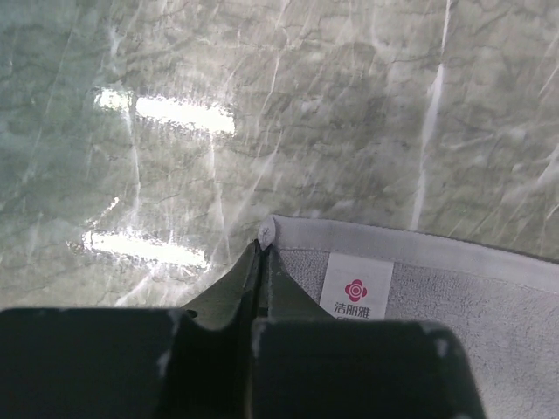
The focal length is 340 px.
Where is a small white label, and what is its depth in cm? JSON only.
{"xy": [355, 288], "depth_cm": 16.0}
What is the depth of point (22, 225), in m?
0.15
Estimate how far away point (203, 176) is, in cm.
14.5
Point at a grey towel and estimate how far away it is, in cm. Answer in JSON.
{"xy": [495, 297], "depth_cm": 16.0}
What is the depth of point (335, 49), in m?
0.14
